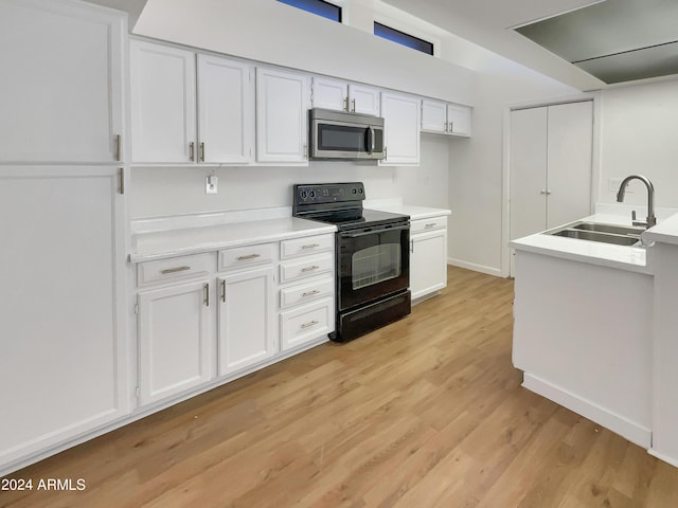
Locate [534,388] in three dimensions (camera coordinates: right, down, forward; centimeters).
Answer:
(114, 79, 235)

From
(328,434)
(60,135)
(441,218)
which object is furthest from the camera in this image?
(441,218)

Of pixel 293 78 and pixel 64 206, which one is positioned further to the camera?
pixel 293 78

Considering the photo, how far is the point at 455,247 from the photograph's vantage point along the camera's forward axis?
5.35 m

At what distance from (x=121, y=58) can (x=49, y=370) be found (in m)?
1.39

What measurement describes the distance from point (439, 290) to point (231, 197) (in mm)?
2317

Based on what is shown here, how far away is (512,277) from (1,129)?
4.71 m

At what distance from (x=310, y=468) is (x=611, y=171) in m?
3.75

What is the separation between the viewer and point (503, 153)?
4.62 meters

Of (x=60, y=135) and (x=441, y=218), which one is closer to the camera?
(x=60, y=135)

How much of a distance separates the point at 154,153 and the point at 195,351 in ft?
3.82

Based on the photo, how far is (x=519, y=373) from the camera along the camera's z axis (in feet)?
8.42

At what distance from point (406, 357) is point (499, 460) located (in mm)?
1059

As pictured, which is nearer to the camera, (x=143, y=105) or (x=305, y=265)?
(x=143, y=105)

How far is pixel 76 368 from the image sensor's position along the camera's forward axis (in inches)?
70.2

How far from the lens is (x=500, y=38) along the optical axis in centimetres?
239

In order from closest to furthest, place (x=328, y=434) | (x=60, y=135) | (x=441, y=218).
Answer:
(x=60, y=135) → (x=328, y=434) → (x=441, y=218)

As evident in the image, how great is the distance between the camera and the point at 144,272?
1981mm

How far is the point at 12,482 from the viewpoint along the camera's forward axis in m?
1.69

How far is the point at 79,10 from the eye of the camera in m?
1.63

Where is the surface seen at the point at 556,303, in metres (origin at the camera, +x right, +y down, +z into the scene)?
(1.18, 0.27, 2.18)

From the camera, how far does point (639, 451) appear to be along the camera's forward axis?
186cm

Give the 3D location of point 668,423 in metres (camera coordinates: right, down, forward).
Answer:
(1.45, 0.75, 1.77)
